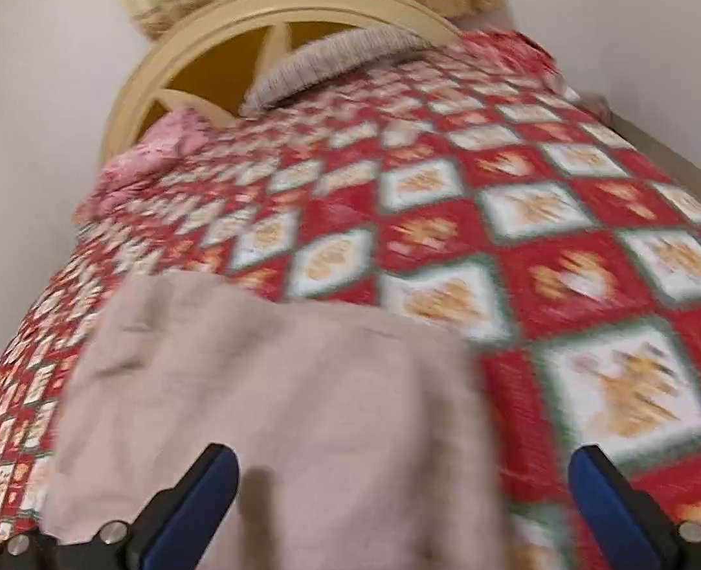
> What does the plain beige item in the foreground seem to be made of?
It seems to be made of soft fabric.
> what depth is the spot at (93, 302) at
In metres, please.
0.622 metres.
> Now determine: the bedspread at (639, 314) or the cream headboard at (283, 16), which is farther from the camera?
The cream headboard.
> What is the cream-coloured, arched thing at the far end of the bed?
It is the bed's headboard.
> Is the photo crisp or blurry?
Somewhat blurry.
> Give me the depth of the striped pillow at (341, 55). In metres, please.
1.144 metres.
